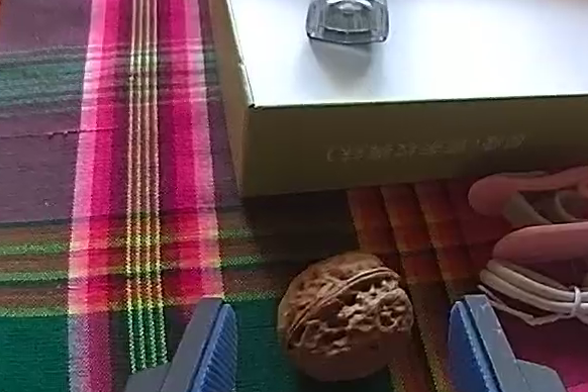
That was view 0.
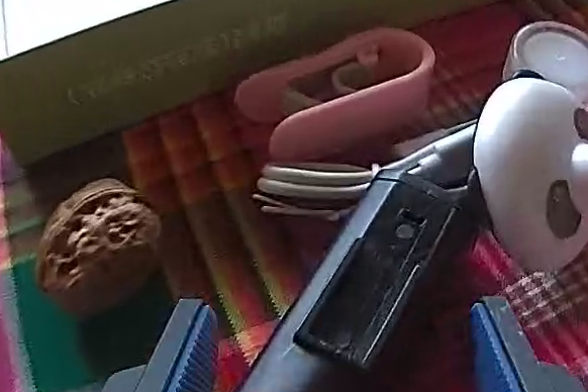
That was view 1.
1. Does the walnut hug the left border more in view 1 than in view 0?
yes
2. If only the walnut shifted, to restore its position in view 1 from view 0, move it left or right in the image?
left
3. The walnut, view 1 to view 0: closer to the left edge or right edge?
right edge
